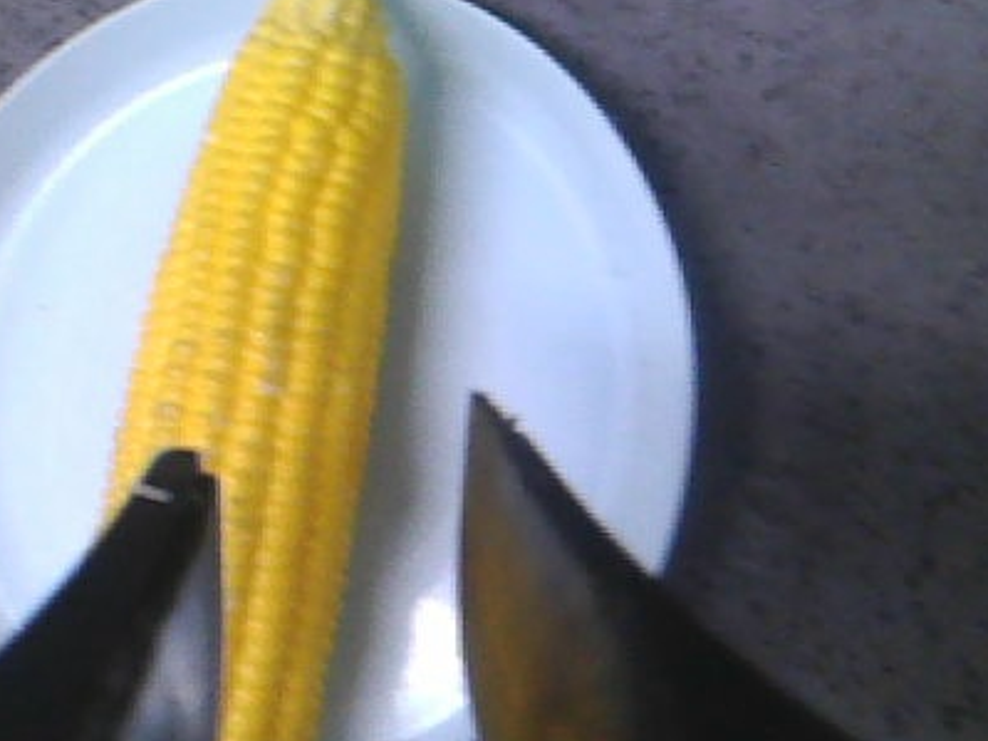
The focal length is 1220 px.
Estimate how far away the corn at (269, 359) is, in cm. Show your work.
Actual size ≈ 4.5 cm
Endpoints: (141, 339), (376, 377)
Apparent size = √((376 - 141)² + (377 - 339)²) = 238 px
Depth = focal length · actual size / apparent size = 1220 · 4.5 / 238 = 23.1 cm
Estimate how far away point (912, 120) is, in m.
0.232
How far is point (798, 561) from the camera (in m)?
0.222
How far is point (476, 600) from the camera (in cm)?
10.3
